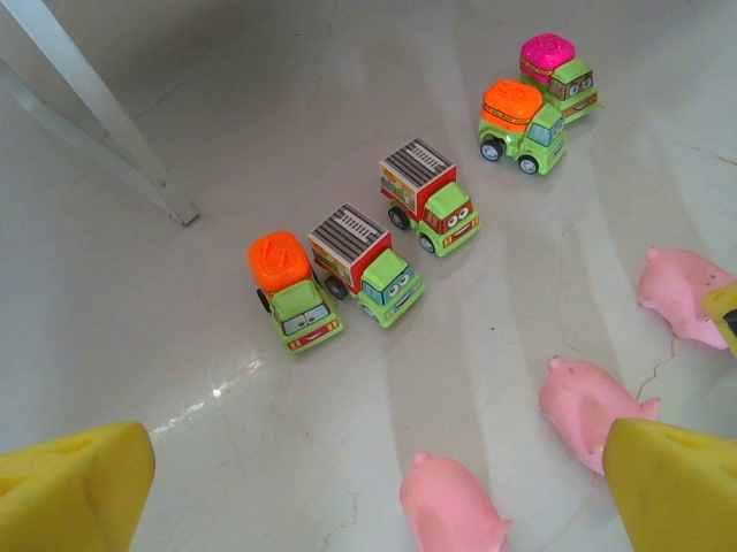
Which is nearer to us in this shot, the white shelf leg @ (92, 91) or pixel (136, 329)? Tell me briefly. Going with the white shelf leg @ (92, 91).
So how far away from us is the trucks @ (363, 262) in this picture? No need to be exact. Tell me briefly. Approximately 20 centimetres.
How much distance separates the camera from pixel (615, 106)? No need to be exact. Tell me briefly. Close to 27 centimetres.
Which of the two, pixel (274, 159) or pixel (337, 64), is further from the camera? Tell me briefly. Probably pixel (337, 64).
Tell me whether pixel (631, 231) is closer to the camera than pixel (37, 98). Yes.
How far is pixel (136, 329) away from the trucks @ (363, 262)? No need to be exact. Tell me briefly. My estimate is 13 centimetres.
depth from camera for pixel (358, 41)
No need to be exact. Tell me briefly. I'd estimate 34 centimetres.
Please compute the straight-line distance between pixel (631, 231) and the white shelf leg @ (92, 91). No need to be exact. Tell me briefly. About 26 centimetres.
